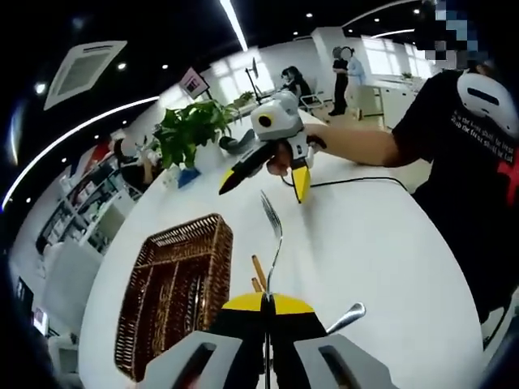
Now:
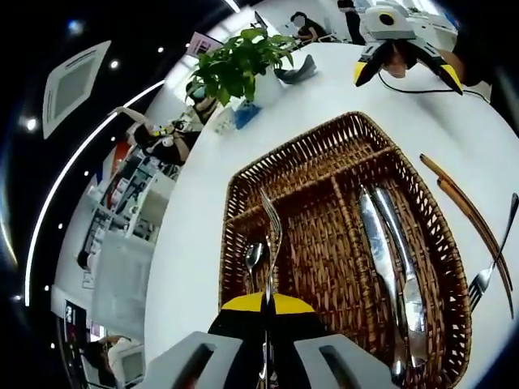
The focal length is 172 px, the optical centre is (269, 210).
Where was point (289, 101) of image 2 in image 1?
[217, 175]
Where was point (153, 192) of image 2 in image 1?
[115, 207]
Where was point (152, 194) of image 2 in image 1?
[113, 209]
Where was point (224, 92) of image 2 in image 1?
[169, 157]
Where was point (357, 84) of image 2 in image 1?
[220, 194]
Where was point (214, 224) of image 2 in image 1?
hidden
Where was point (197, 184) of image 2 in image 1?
[139, 225]
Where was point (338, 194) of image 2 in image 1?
[175, 274]
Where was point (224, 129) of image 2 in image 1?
[170, 183]
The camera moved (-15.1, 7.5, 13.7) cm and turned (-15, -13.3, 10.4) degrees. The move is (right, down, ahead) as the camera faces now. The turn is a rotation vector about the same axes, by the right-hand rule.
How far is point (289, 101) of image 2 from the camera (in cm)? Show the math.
Same point in image 1: (217, 175)
Lens distortion: too large to triangulate
Depth ≈ 45.0 cm
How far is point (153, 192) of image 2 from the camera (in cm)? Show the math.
Same point in image 1: (115, 207)
Lens distortion: too large to triangulate
Depth ≈ 215.4 cm
